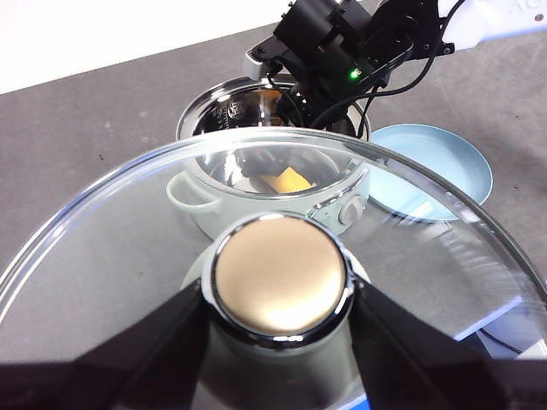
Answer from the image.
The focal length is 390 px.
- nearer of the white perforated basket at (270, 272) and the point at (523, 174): No white perforated basket in view.
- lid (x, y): (107, 224)
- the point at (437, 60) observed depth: 81.5 centimetres.
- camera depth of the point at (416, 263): 51.2 centimetres.
